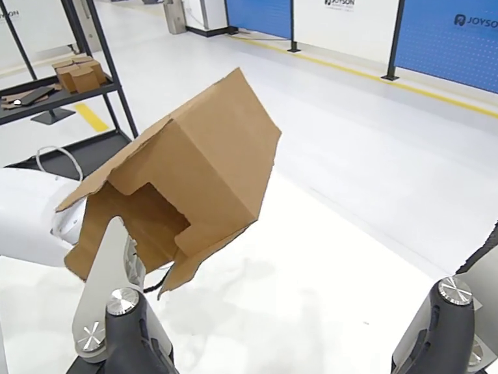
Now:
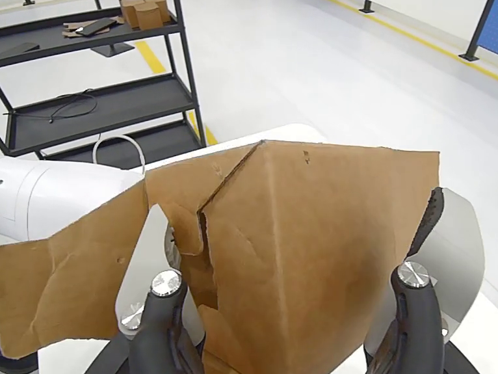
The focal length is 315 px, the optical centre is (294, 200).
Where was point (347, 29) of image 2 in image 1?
[279, 68]
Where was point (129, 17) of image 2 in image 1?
[66, 83]
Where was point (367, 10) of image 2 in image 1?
[294, 49]
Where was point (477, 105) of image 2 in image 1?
[406, 116]
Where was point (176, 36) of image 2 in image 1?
[114, 94]
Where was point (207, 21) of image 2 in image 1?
[145, 78]
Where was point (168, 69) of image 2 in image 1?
[111, 127]
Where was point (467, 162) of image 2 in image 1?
[405, 167]
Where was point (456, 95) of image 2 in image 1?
[386, 111]
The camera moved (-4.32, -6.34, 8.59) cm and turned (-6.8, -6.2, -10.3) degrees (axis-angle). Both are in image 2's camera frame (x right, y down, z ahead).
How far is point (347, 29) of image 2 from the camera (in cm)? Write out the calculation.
In image 1: (279, 68)
Lens distortion: too large to triangulate
Depth by eye ~ 287.1 cm
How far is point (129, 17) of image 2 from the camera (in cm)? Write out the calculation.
In image 1: (66, 83)
Lens distortion: small
With the camera's turn undone = (66, 83) rotated by (6.8, 6.2, 10.3) degrees = (130, 12)
Disparity in y = 12 - 17 = -5 px, too small to triangulate
Depth by eye ~ 117.5 cm
